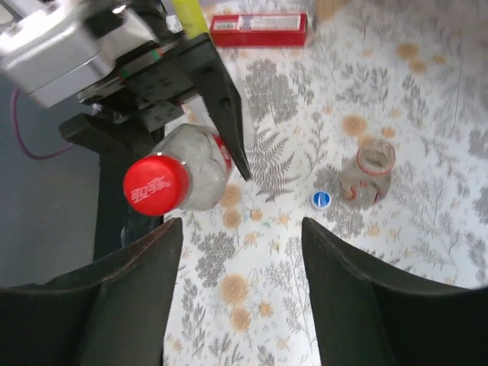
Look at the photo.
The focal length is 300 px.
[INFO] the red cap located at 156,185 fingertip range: 45mm
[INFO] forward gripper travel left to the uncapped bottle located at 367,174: 146mm
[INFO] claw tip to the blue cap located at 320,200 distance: 319mm
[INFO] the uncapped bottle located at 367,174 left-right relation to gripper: right
